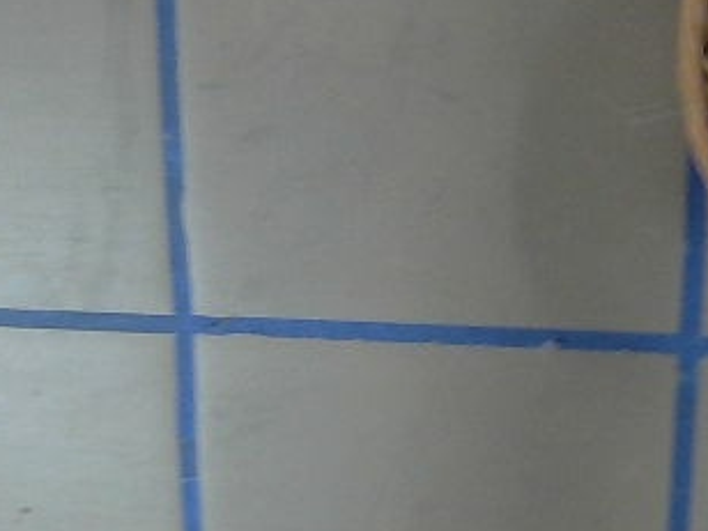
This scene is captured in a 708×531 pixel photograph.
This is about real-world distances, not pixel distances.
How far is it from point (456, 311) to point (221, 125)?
14.1cm

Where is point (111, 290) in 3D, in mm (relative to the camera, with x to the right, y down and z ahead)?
(-121, 13, 529)

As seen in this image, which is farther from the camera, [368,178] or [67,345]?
[67,345]

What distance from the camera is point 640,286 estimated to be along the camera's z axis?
50.3 cm

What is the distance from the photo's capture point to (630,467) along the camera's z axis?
0.528m

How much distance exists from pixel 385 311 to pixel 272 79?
12.3cm

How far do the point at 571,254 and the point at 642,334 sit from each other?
0.050 metres

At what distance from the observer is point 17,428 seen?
0.555 metres

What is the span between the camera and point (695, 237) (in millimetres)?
495

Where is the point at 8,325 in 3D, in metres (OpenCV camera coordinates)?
(-0.178, 0.031, 0.539)

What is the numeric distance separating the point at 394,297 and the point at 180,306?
0.346ft

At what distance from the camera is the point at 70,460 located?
55.7cm

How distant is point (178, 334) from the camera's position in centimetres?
53.2

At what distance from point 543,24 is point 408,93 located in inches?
2.58

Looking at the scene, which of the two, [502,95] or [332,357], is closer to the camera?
[502,95]

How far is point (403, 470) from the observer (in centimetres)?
53.9

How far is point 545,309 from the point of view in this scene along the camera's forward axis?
1.674 feet

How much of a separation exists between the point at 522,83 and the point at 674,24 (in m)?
0.067

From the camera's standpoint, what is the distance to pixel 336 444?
1.769 feet

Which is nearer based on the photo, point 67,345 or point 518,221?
point 518,221

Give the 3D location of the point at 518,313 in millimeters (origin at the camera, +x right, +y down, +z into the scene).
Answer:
(76, 22, 512)
